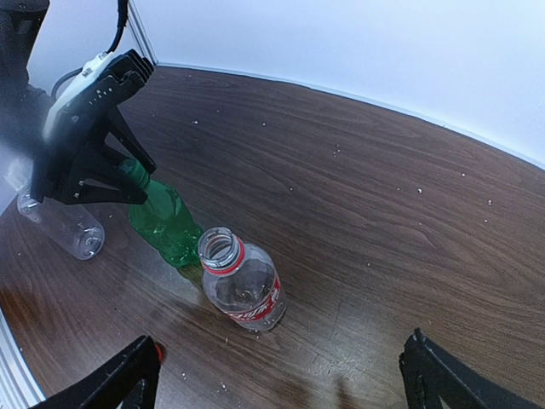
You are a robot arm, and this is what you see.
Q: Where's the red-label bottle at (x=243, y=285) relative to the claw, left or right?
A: Left
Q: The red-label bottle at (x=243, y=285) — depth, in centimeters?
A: Approx. 20.5 centimeters
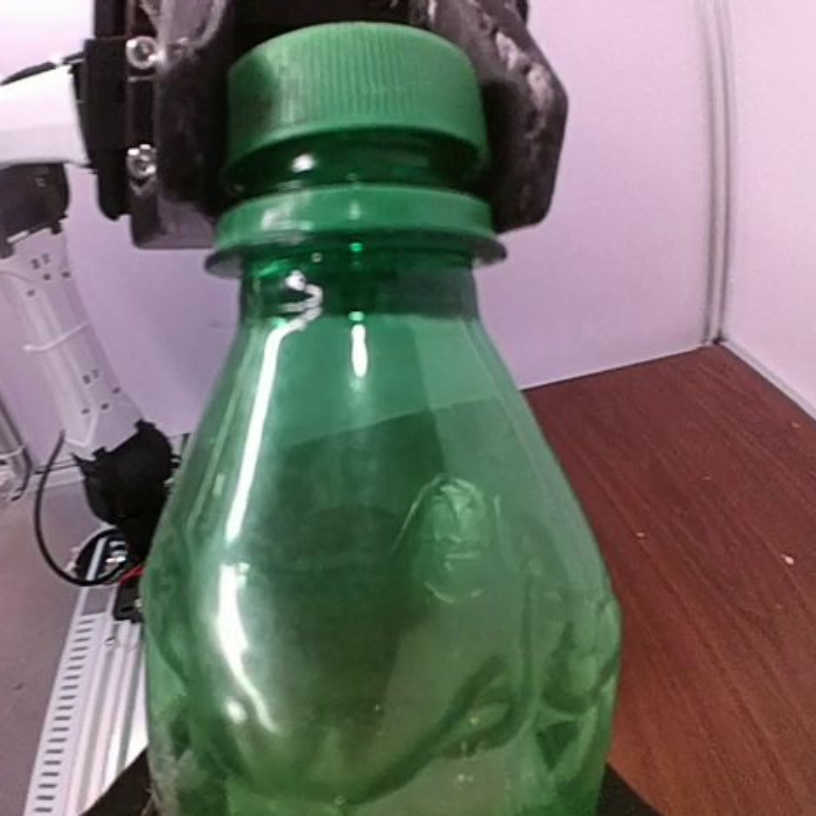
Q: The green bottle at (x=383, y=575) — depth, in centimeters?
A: Approx. 5.1 centimeters
